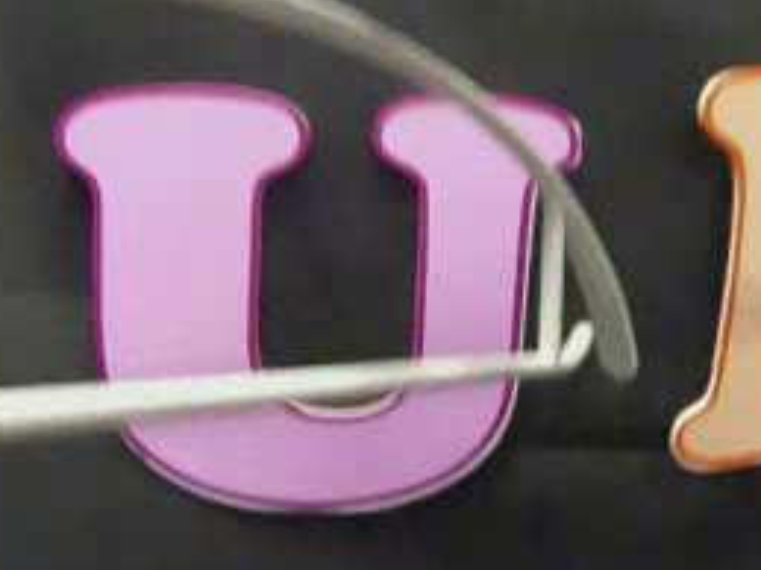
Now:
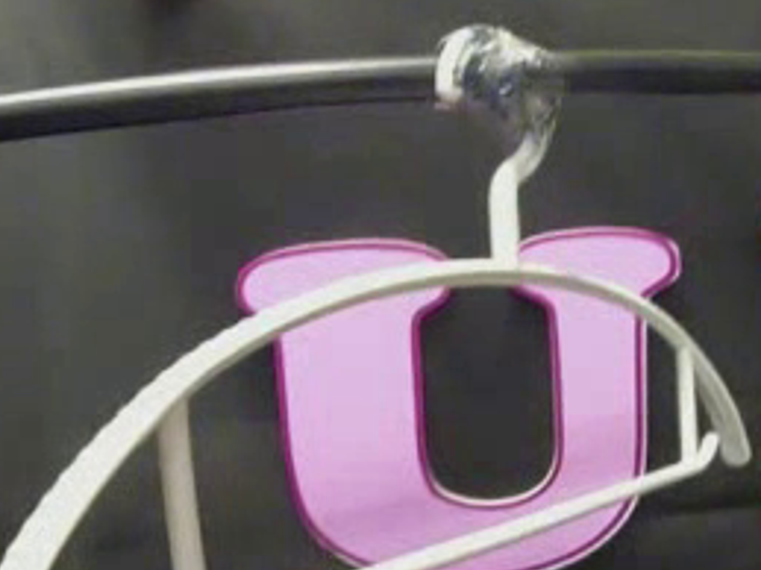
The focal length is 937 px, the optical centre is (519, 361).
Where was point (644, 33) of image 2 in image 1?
out of view
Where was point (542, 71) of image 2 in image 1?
out of view
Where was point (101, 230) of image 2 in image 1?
out of view
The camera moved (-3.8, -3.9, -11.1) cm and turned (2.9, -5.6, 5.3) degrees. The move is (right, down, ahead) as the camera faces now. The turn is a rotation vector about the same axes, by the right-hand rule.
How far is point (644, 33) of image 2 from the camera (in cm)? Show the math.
Same point in image 1: out of view, so can't triangulate
Estimated depth ≈ 65.3 cm
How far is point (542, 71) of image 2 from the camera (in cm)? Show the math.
Same point in image 1: out of view, so can't triangulate
Estimated depth ≈ 29.6 cm
